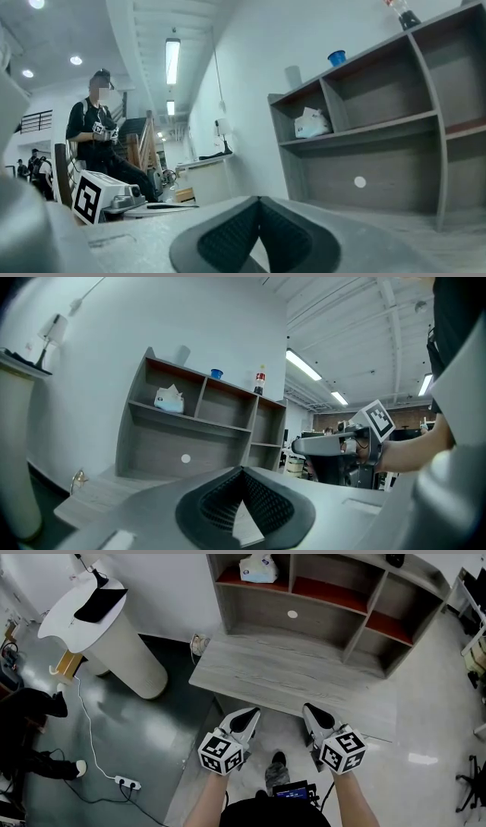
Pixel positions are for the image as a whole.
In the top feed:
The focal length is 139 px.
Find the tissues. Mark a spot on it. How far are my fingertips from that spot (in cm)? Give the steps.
Where the fingertips would meet: pixel (252, 192), depth ≈ 10.7 cm
Tissues: pixel (311, 122), depth ≈ 57.2 cm
Forward = object depth − fingertip depth = 57.2 − 10.7 = 46.5 cm
Right of the fingertips ≈ 22.2 cm
Down from the fingertips ≈ -6.9 cm
Total distance = √(forward² + right² + down²) = √(46.5² + 22.2² + (-6.9)²) = 52.0 cm
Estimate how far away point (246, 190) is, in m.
1.34
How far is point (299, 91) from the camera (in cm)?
57.5
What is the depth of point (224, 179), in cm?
104.2
